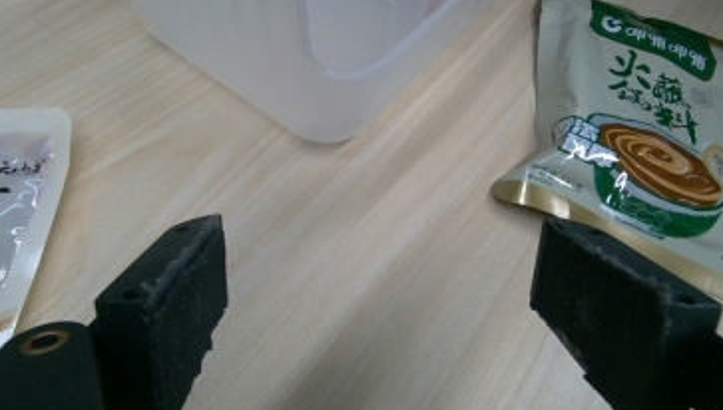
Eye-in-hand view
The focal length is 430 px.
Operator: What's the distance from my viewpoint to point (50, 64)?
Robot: 7.8in
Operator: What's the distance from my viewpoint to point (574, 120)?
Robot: 7.6in
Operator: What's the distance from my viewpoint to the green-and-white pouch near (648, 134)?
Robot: 7.9in
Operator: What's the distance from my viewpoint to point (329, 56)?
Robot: 7.5in
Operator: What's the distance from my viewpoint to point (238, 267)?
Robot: 6.3in
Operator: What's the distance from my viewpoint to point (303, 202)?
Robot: 7.0in
